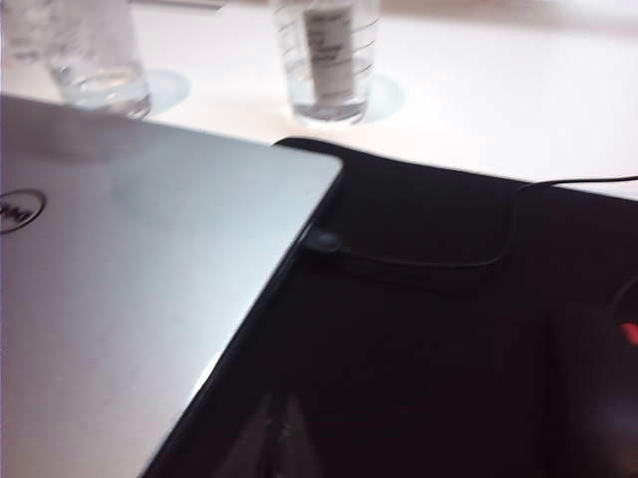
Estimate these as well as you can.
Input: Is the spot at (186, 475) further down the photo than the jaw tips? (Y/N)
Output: Y
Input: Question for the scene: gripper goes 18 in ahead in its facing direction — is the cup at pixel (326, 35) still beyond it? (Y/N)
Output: N
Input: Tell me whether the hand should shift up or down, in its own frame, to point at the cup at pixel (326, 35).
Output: up
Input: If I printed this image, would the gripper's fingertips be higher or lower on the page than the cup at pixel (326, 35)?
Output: lower
